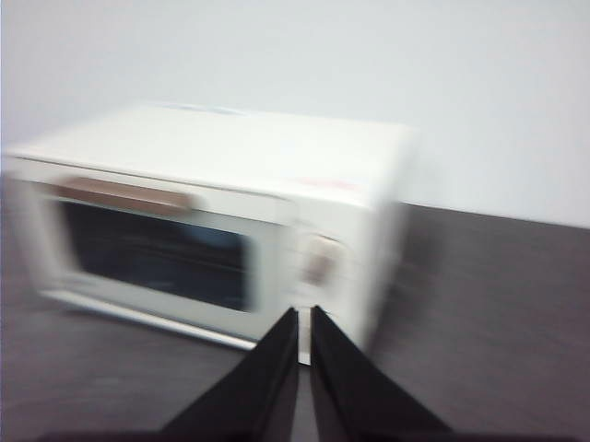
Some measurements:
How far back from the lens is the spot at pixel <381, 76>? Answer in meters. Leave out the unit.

0.648

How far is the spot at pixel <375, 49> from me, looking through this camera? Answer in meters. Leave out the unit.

0.632

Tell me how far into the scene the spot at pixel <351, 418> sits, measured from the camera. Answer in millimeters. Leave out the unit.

69

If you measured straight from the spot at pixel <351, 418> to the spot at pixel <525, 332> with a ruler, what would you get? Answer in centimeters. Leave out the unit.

47.1

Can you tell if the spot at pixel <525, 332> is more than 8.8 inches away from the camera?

yes

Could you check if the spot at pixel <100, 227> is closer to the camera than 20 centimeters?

no

